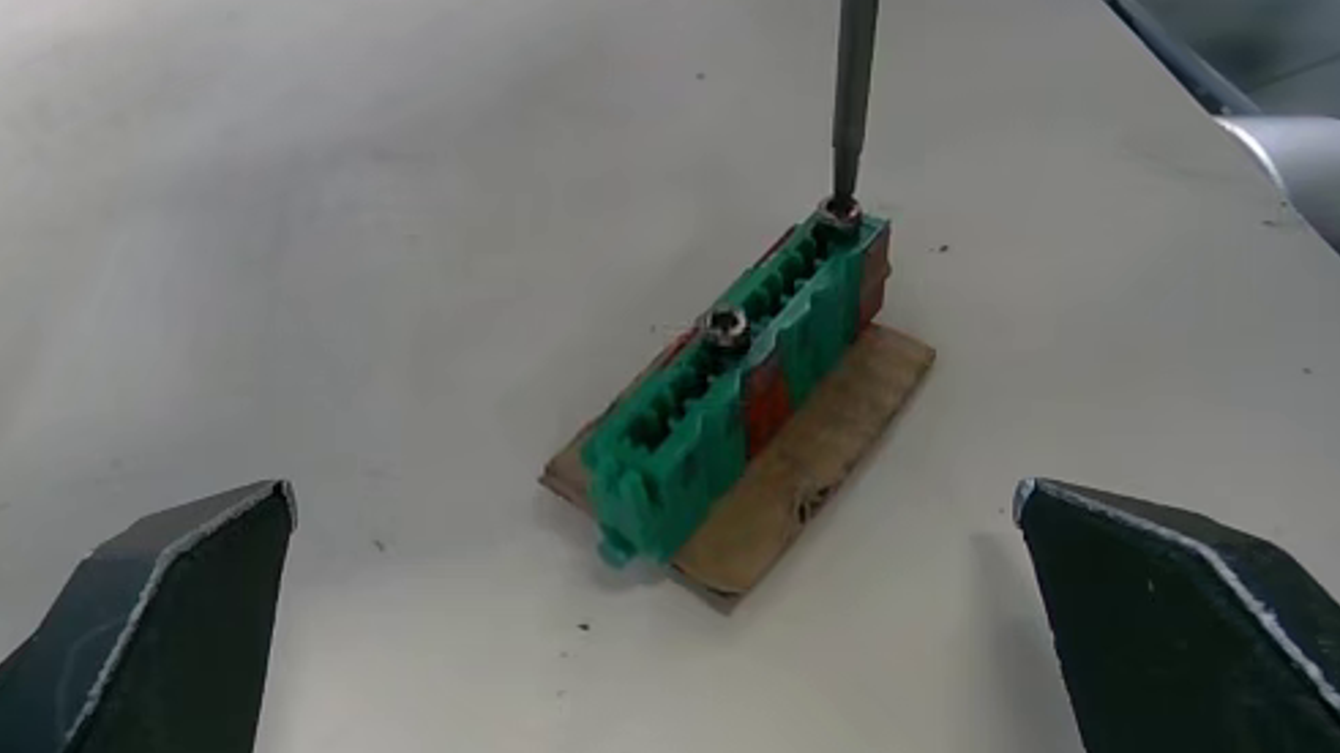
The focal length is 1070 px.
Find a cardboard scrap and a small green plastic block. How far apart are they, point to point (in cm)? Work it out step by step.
Cardboard scrap: at (833, 432), depth ≈ 12.3 cm
Small green plastic block: at (675, 440), depth ≈ 10.7 cm
Gap across the image ≈ 2.0 cm
Depth gap = 12.3 - 10.7 = 1.6 cm
Total distance = √(gap across the image² + depth gap²) = √(2.0² + 1.6²) = 2.6 cm
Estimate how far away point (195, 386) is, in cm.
14.6
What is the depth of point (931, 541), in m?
0.115
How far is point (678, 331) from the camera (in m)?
0.138
